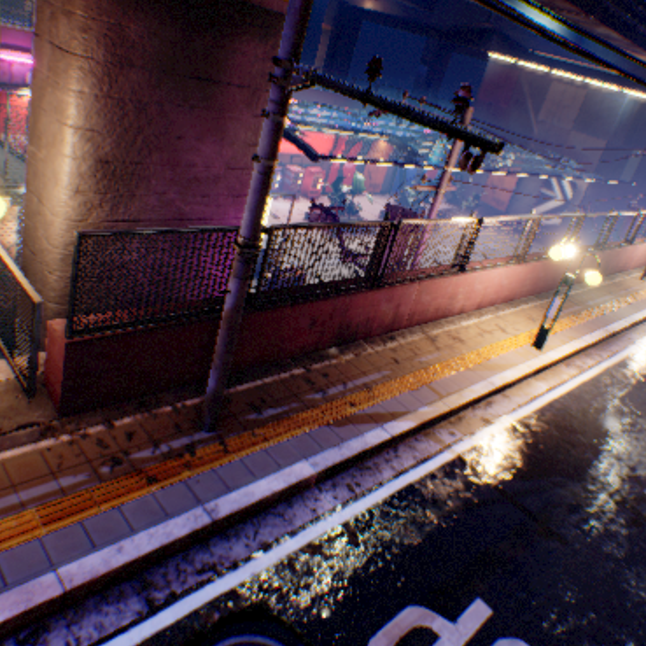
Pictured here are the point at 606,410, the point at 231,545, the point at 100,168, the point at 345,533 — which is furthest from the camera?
the point at 606,410

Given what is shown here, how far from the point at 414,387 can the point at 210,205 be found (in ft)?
13.6

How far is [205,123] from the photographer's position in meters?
7.46

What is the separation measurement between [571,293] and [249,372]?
10737mm

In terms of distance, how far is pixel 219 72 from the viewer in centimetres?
719

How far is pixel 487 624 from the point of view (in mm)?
5732

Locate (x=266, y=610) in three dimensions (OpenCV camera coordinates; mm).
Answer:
(-481, 2559, 5332)

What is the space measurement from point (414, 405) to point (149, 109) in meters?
5.42

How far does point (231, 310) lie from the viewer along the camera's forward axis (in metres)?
6.07

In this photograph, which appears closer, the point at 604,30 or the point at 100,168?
the point at 100,168

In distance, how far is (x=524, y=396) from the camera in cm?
984

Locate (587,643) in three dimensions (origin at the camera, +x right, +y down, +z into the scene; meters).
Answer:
(2.70, 3.22, 5.81)

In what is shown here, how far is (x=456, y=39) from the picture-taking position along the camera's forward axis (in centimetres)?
3775

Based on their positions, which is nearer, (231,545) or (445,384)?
(231,545)

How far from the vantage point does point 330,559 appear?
19.5 feet

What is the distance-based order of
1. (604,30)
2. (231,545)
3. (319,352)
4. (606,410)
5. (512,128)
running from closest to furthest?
(231,545)
(319,352)
(606,410)
(604,30)
(512,128)

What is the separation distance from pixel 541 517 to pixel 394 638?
2.89 meters

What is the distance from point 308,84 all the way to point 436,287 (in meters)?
6.31

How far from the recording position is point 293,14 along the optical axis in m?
4.71

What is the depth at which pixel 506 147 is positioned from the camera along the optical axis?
120 feet

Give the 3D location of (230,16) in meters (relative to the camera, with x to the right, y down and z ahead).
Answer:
(-1.16, -3.90, 6.88)

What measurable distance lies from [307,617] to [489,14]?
3854cm

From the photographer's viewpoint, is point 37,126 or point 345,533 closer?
point 345,533
